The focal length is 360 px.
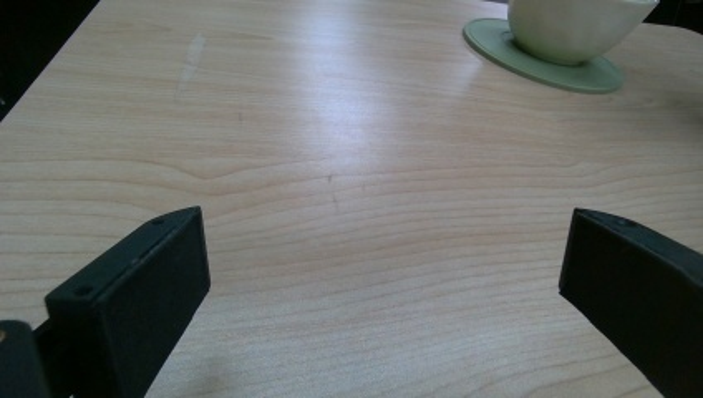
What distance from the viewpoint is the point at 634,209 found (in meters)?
0.20

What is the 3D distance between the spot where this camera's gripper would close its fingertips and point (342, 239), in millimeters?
43

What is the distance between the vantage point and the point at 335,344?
121 millimetres

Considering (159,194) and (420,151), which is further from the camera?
(420,151)

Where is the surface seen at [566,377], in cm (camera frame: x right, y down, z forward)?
(7.6, 6.3, 12.7)

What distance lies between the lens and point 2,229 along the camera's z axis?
0.13 m

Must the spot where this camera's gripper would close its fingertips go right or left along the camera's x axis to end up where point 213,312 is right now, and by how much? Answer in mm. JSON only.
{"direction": "left", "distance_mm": 56}

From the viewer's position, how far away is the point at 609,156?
0.24 metres

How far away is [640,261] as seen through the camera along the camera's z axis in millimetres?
71

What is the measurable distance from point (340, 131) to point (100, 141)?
12.0 cm

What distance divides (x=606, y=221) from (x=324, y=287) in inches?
3.60

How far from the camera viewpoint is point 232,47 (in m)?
0.26

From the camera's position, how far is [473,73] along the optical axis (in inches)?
11.76

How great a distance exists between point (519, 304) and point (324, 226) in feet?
0.28

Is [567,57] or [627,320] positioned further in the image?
[567,57]

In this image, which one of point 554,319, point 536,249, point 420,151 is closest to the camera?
point 554,319

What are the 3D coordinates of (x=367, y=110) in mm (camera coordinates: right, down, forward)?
(10, -57, 229)

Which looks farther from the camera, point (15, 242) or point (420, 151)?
point (420, 151)

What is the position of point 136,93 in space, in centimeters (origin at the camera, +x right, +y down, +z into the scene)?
(-12.0, -5.9, 20.0)

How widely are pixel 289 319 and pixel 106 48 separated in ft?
0.71

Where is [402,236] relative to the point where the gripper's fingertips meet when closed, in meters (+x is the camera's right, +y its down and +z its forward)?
(0.013, 0.009, 0.047)

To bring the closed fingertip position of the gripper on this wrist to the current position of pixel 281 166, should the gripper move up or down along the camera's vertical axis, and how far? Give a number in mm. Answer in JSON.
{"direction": "up", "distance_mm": 24}

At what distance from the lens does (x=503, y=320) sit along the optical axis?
0.14 metres

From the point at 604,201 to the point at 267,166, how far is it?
19.0cm

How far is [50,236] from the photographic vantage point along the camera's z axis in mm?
131

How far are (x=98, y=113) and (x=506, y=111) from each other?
0.26m

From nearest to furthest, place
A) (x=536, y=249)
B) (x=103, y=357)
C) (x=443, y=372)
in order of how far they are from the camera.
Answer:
1. (x=103, y=357)
2. (x=443, y=372)
3. (x=536, y=249)
